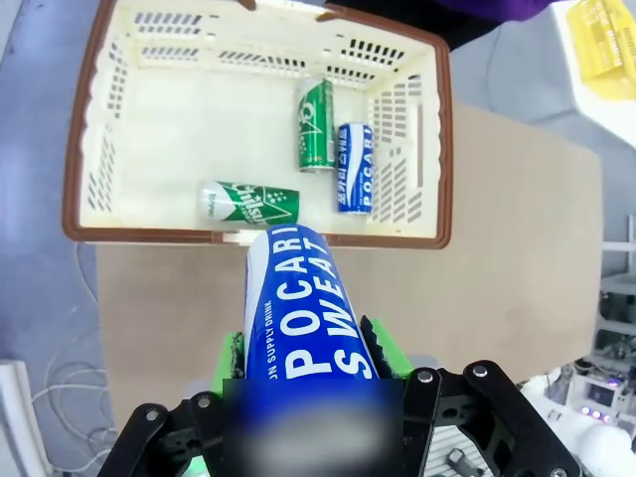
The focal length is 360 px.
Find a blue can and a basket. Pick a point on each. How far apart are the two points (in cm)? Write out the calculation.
Blue can: at (354, 134), depth ~ 50.1 cm
Basket: at (186, 98), depth ~ 46.7 cm
Gap across the image ~ 24.7 cm
Depth gap = 50.1 - 46.7 = 3.4 cm
Total distance = sqrt(gap across the image**2 + depth gap**2) = sqrt(24.7**2 + 3.4**2) = 24.9 cm
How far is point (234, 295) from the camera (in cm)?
50.6
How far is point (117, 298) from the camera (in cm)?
45.5
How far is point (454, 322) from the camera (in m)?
0.638
